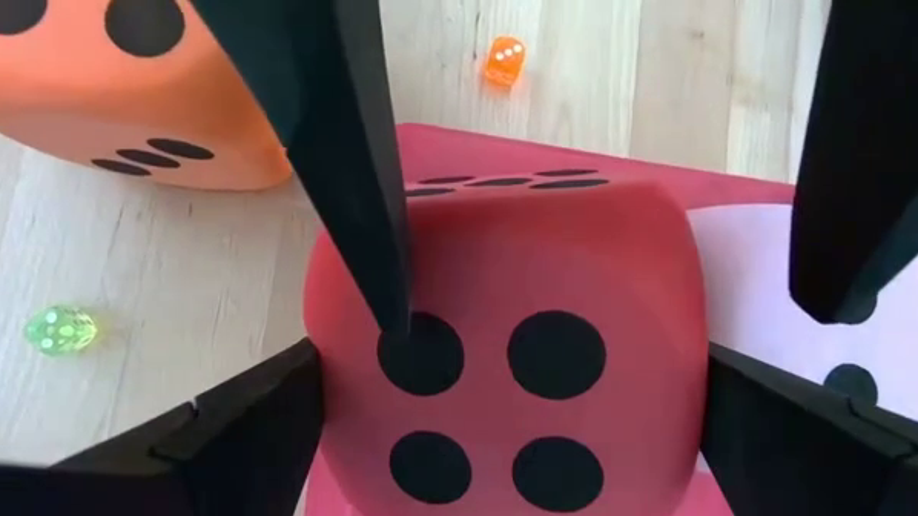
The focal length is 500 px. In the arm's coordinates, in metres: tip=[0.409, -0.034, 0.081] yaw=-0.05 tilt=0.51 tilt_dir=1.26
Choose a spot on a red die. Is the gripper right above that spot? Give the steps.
Red die: pixel (513, 429)
Spot straight below the gripper: (509, 358)
Error right in the image ≈ -0.001 m
Error up in the image ≈ -0.014 m
Image right, in the arm's axes = (cos(yaw), sin(yaw)) = (cos(-0.05), sin(-0.05)) = (0.999, -0.050)
Image up, in the arm's axes = (-sin(yaw), cos(yaw)) = (0.050, 0.999)
Move = error right × image right + error up × image up = -0.001 × (0.999, -0.050) + (-0.014) × (0.050, 0.999) = (-0.002, -0.014) m
Target = tip + move = (0.409, -0.034) + (-0.002, -0.014) = (0.407, -0.048) m
Distance to move = √((-0.002)² + (-0.014)²) = 0.014 m
Lined up (within 0.02 m)? 0.014 < 0.02, so yes
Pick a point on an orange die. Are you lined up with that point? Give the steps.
Orange die: pixel (505, 59)
Spot straight below the gripper: (509, 358)
Error right in the image ≈ 0.019 m
Error up in the image ≈ 0.119 m
Image right, in the arm's axes = (cos(yaw), sin(yaw)) = (cos(-0.05), sin(-0.05)) = (0.999, -0.050)
Image up, in the arm's axes = (-sin(yaw), cos(yaw)) = (0.050, 0.999)
Move = error right × image right + error up × image up = 0.019 × (0.999, -0.050) + 0.119 × (0.050, 0.999) = (0.025, 0.118) m
Target = tip + move = (0.409, -0.034) + (0.025, 0.118) = (0.434, 0.084) m
Distance to move = √(0.025² + 0.118²) = 0.121 m
Lined up (within 0.02 m)? 0.121 ≥ 0.02, so no
